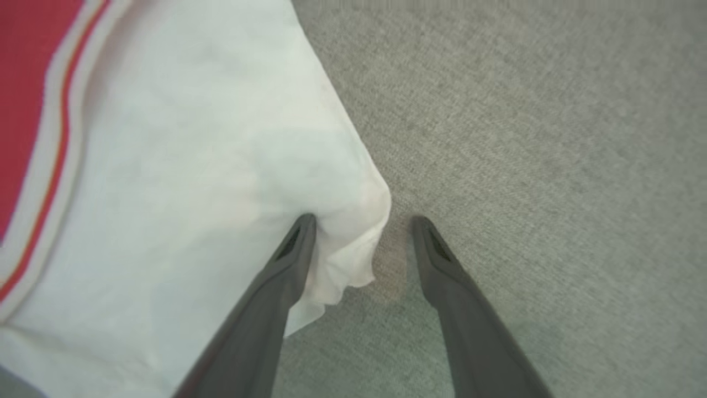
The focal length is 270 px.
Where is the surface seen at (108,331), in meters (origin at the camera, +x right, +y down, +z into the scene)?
(-0.089, 0.049, 0.096)

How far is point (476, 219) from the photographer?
0.307ft

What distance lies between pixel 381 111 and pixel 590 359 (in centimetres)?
12.7

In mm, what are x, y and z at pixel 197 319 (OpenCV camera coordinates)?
(-56, 44, 97)

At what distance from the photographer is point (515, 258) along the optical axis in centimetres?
9.6

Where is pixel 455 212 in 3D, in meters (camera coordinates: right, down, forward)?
(0.035, 0.005, 0.093)

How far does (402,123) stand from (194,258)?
85 millimetres

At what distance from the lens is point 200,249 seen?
0.09 metres

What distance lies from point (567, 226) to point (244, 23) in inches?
5.05

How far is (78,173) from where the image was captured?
0.281 ft

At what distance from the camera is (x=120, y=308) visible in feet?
0.31

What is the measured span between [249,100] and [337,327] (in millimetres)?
82

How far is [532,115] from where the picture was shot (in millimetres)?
91

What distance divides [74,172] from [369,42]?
0.343 feet

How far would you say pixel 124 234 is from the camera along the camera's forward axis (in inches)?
3.54

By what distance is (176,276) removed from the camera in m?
0.09

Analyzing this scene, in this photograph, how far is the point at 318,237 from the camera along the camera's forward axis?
0.10 meters

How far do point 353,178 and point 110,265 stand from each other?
0.291ft
